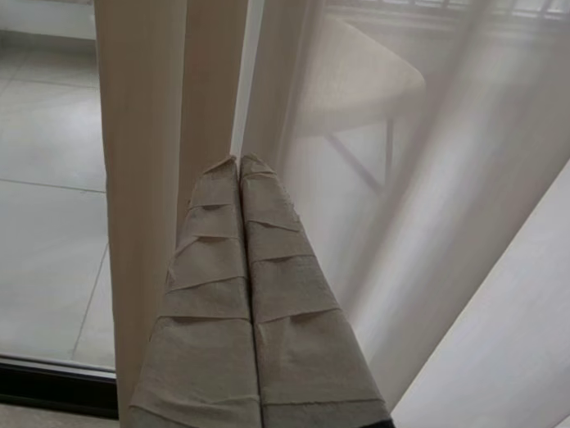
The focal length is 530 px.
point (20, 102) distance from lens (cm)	187.0
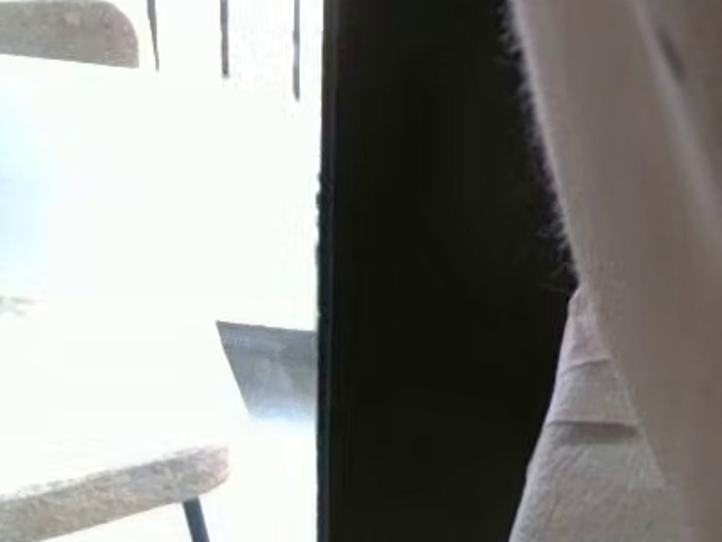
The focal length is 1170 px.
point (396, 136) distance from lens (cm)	29.8
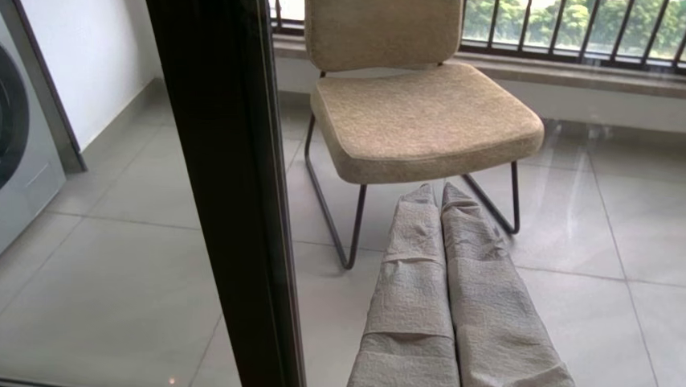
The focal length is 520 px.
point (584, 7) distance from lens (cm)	200.6
